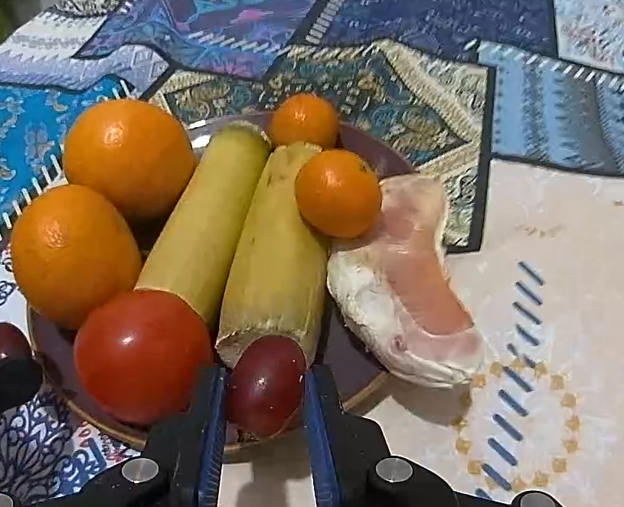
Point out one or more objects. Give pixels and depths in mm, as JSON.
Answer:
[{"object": "dark plate", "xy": [354, 372], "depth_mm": 163}, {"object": "red tomato", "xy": [144, 357], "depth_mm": 141}]

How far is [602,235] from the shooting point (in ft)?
0.680

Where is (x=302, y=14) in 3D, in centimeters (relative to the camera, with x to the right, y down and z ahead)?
(-0.4, -21.1, 38.3)

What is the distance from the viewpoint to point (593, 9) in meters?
0.335

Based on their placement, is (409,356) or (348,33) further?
(348,33)

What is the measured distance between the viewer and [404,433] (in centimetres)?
16.4

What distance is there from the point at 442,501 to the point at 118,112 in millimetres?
201

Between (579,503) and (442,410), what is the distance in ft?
0.226

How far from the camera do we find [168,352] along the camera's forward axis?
14.4 centimetres

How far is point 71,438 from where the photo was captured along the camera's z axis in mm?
166

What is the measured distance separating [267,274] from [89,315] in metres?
0.066

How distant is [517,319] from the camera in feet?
0.617

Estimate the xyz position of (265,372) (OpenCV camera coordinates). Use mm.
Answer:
(-12, 31, 119)

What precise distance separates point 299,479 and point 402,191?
0.406ft

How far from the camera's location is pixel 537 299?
19.2cm

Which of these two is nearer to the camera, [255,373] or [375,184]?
[255,373]

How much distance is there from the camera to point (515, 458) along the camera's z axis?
15.5 cm

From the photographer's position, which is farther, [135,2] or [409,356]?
[135,2]
